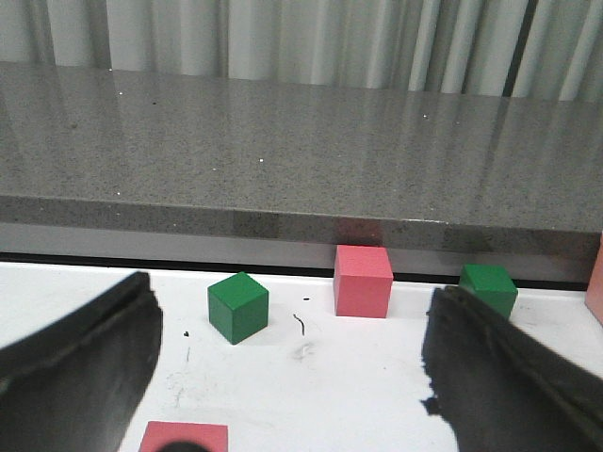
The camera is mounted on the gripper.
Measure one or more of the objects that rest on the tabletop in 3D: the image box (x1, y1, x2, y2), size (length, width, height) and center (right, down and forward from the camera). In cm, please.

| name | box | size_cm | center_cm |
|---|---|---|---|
| green block | [207, 272, 269, 345] | [4.9, 4.9, 5.0] | [-7.0, 9.3, 51.3] |

